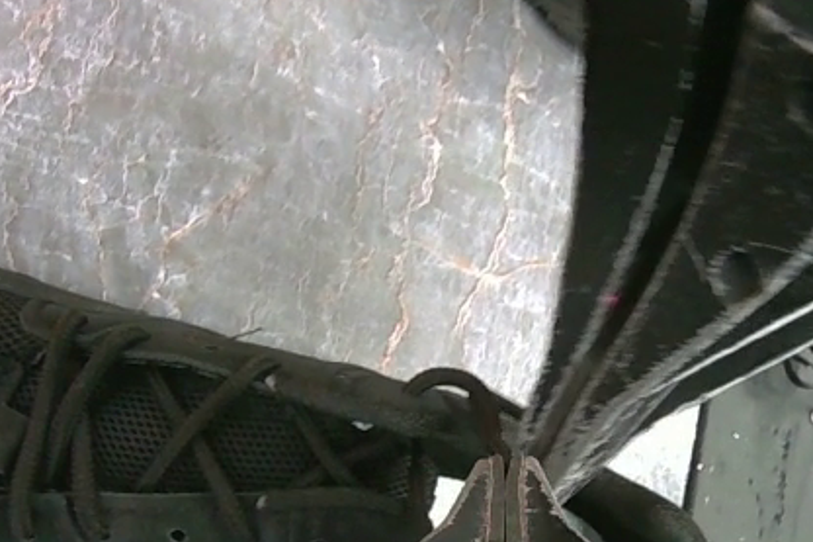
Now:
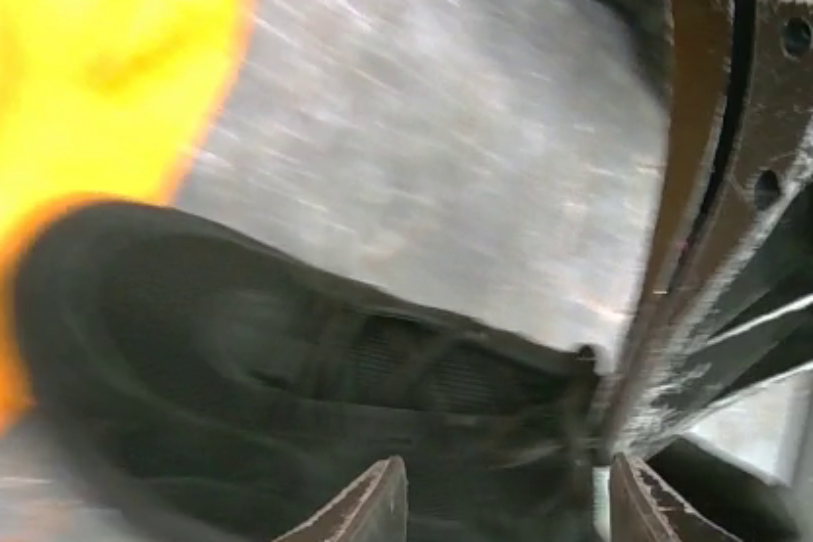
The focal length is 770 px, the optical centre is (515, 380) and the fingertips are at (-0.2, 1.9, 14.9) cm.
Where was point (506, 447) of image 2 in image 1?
[322, 527]
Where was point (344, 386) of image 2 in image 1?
[86, 468]
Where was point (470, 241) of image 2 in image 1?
[299, 204]
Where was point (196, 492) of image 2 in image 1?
out of view
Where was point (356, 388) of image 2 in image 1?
[105, 468]
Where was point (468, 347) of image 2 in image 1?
[260, 394]
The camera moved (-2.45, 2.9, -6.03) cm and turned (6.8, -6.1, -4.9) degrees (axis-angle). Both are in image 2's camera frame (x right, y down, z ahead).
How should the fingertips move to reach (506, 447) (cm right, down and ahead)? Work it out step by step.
In image 1: (322, 527)
Lens distortion: small
Corrected for the turn = (322, 527) rotated by (-6.8, 6.1, 4.9) degrees = (387, 606)
Shift in y = 606 − 447 = 159 px
Pixels from centre = 606 − 380 = 226 px
Depth = (focal length × move down − pixels from centre × move ahead) / shift = (770 × 2.9 − 226 × (-6.03)) / 159 = (2233 − (-1362.78)) / 159 = 3595.78 / 159 = 22.6 cm
Right of the camera = (x − centre x) × depth / focal length = (506 − 515) × 22.6 / 770 = -0.3 cm
Down from the camera = (y − centre y) × depth / focal length = (447 − 380) × 22.6 / 770 = 2.0 cm
Offset = (right, down, depth) − fingertips = (-0.3, 2.0, 22.6) − (-0.2, 1.9, 14.9) = (-0.1, 0.1, 7.7) cm
If I closed now, would that point be between the fingertips? no
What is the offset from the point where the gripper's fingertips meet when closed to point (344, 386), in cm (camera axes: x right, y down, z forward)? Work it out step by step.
In image 1: (86, 468)
Lens distortion: small
Corrected for the turn = (86, 468) rotated by (-6.8, 6.1, 4.9) degrees = (172, 523)
Shift in x = 172 − 344 = -172 px
Pixels from centre = 172 − 515 = -343 px
Depth = (focal length × move right − pixels from centre × move ahead) / shift = (770 × (-2.45) − (-343) × (-6.03)) / (-172) = (-1886.5 − 2068.29) / (-172) = -3954.79 / (-172) = 23.0 cm
Right of the camera = (x − centre x) × depth / focal length = (344 − 515) × 23.0 / 770 = -5.1 cm
Down from the camera = (y − centre y) × depth / focal length = (386 − 380) × 23.0 / 770 = 0.2 cm
Offset = (right, down, depth) − fingertips = (-5.1, 0.2, 23.0) − (-0.2, 1.9, 14.9) = (-4.9, -1.7, 8.1) cm
If I closed now, would that point be between the fingertips? no
